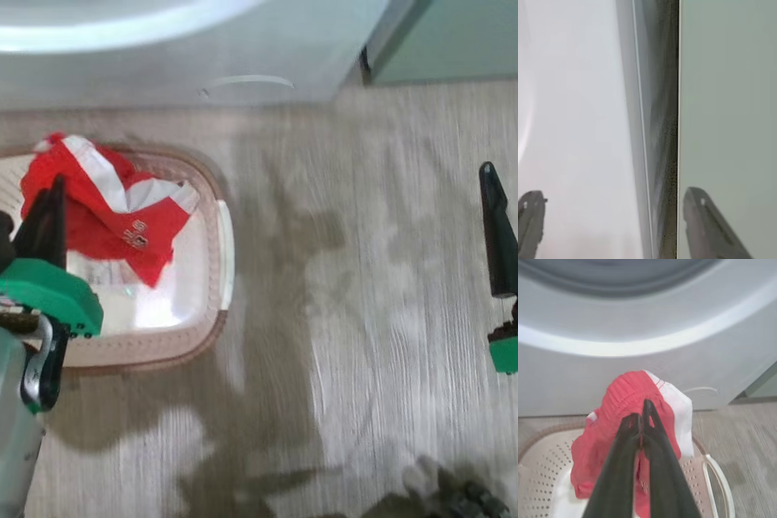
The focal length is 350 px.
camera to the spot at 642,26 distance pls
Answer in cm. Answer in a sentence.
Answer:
The spot at 642,26 lies at roughly 24.6 cm from the camera.
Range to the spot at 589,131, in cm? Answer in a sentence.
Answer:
As far as I can tell, the spot at 589,131 is 28.0 cm from the camera.
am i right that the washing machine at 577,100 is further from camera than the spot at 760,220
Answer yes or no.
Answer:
no
